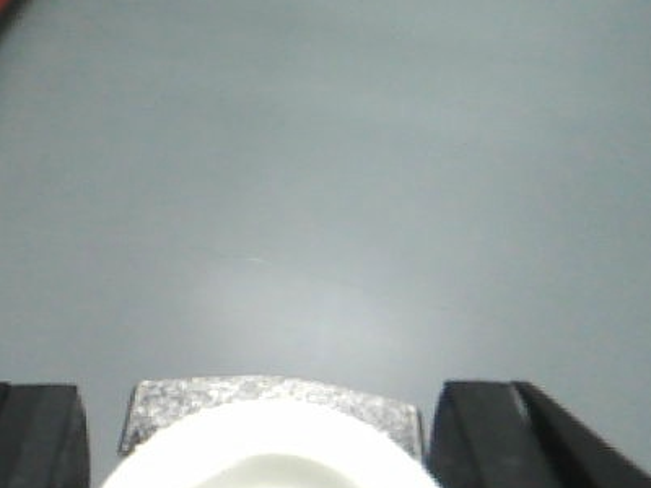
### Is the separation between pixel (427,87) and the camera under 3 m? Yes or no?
Yes

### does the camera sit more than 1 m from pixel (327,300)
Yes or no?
Yes

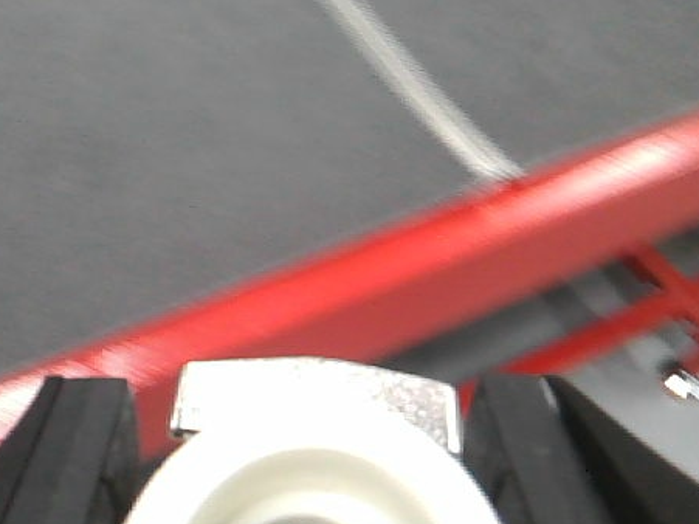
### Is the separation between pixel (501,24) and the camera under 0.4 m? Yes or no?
No

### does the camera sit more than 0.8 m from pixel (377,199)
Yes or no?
No

